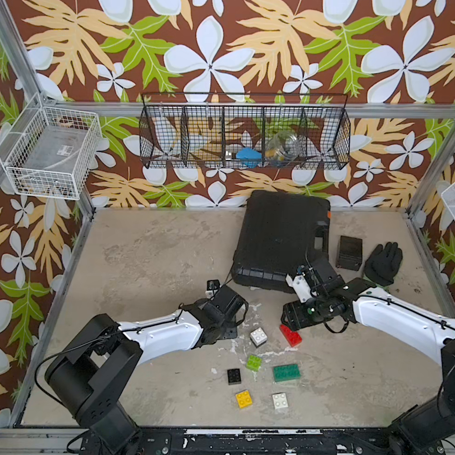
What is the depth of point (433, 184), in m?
1.147
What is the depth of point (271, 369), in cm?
87.0
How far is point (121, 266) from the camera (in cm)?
107.9
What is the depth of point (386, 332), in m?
0.579
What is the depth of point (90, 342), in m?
0.479
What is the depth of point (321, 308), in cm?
73.3
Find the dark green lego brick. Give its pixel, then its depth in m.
(284, 372), 0.855 m
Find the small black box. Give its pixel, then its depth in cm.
(350, 257), 104.6 cm
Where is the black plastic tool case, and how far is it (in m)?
(282, 234), 1.066 m
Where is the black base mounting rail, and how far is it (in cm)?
(156, 452), 75.0 cm
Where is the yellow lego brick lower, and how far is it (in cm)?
(244, 399), 81.2 cm
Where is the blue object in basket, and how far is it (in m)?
(249, 158), 0.949 m
